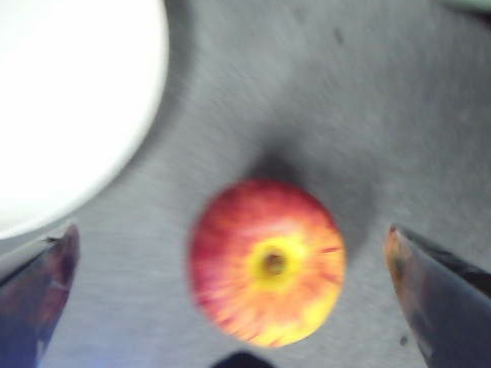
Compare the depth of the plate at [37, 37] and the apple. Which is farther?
The plate.
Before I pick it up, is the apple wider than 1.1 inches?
Yes.
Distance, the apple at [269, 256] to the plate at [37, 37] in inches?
Roughly 7 inches.
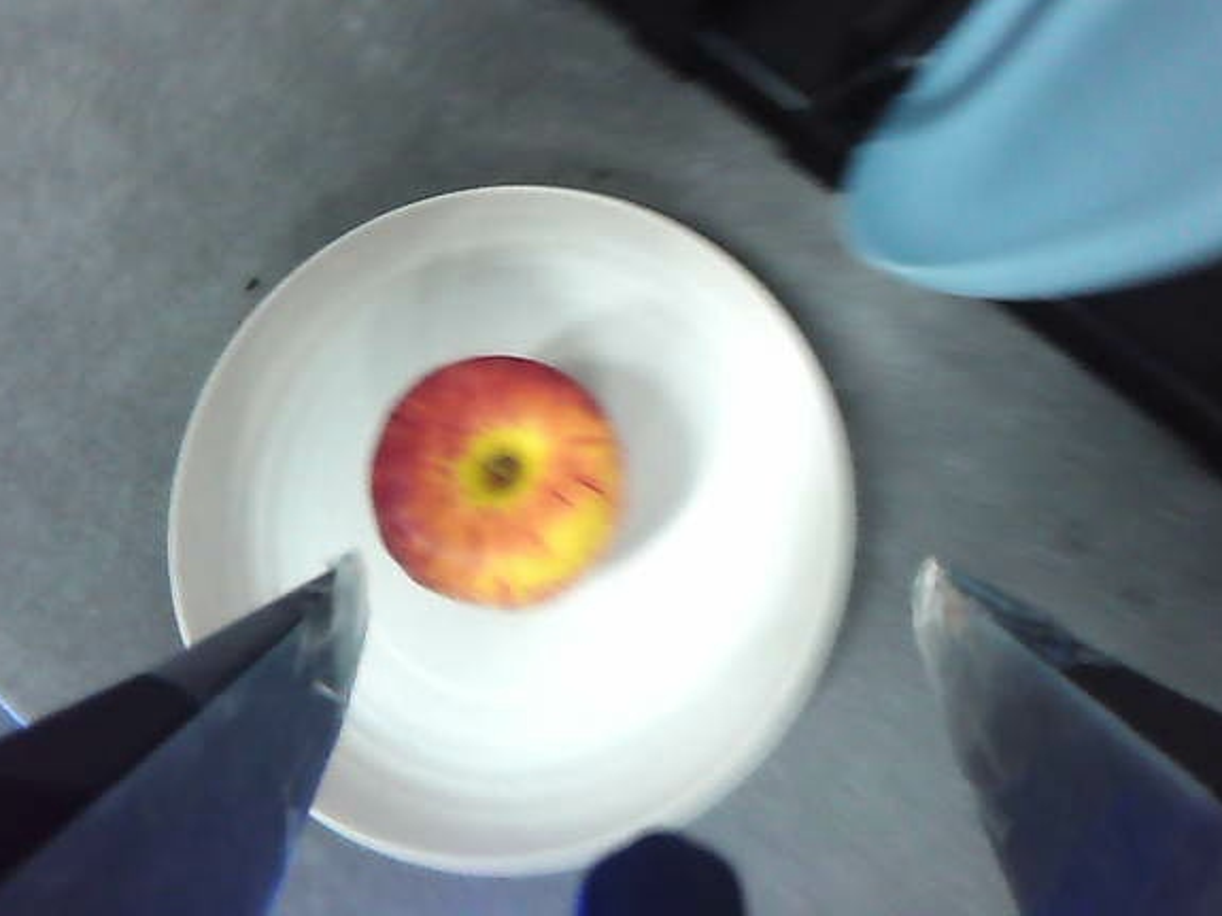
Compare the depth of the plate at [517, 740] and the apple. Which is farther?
The plate.
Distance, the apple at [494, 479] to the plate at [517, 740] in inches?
Roughly 4 inches.
